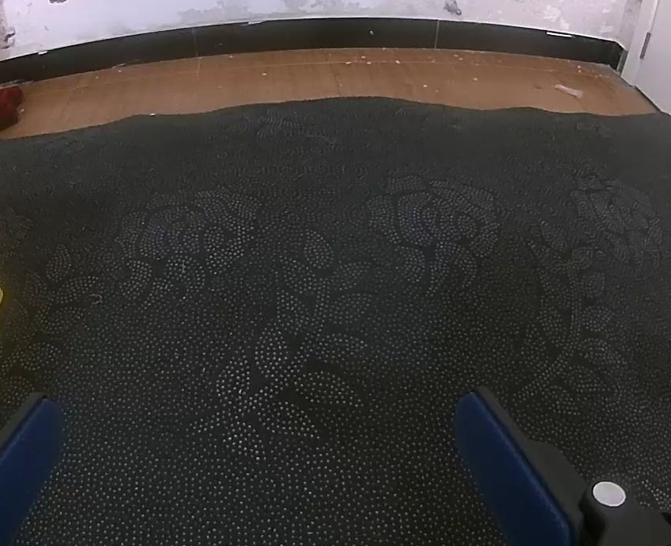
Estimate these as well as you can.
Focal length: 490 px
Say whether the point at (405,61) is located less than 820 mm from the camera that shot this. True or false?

false

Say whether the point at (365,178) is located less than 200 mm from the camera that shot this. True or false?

false

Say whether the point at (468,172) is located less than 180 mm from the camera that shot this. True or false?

false

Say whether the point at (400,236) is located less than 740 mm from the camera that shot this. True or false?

true

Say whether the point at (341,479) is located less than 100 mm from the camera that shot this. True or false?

false

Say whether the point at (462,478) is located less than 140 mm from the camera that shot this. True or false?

false

